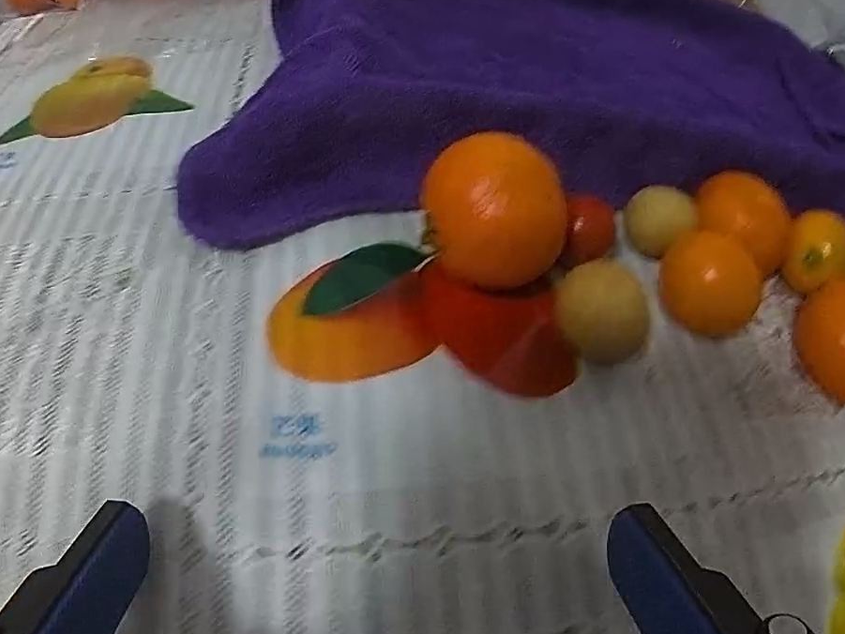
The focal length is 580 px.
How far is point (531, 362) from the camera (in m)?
0.146
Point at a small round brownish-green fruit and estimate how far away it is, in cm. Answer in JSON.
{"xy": [599, 302], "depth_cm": 13.5}
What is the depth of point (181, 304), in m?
0.149
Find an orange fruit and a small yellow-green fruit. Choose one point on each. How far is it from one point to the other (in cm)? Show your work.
Orange fruit: at (490, 196), depth ≈ 13.6 cm
Small yellow-green fruit: at (656, 213), depth ≈ 16.1 cm
Gap across the image ≈ 5.9 cm
Depth gap = 16.1 − 13.6 = 2.5 cm
Distance = √(gap across the image² + depth gap²) = √(5.9² + 2.5²) = 6.4 cm
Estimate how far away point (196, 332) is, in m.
0.144
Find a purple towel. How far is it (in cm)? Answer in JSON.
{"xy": [422, 83], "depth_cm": 15.6}
